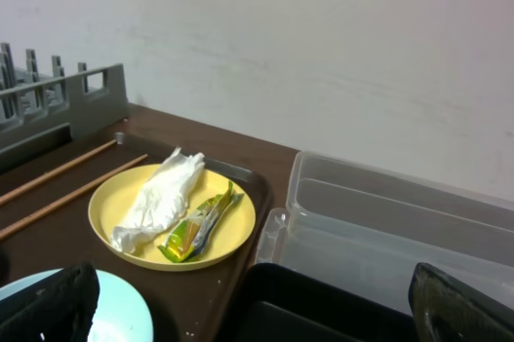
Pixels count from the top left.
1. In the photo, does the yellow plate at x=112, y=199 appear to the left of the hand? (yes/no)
yes
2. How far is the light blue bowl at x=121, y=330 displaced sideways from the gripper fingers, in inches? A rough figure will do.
left by 4
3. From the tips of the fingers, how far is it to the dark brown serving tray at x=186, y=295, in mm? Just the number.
214
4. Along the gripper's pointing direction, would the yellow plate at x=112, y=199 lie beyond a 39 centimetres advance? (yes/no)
no
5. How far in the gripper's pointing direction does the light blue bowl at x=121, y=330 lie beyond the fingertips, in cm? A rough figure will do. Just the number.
9
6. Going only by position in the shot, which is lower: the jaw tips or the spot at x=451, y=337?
the spot at x=451, y=337
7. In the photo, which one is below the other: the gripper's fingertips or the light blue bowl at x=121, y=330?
the light blue bowl at x=121, y=330
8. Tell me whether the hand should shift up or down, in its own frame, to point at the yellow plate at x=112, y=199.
down
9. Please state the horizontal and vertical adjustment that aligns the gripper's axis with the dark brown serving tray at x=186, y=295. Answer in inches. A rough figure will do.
left by 2 and down by 6
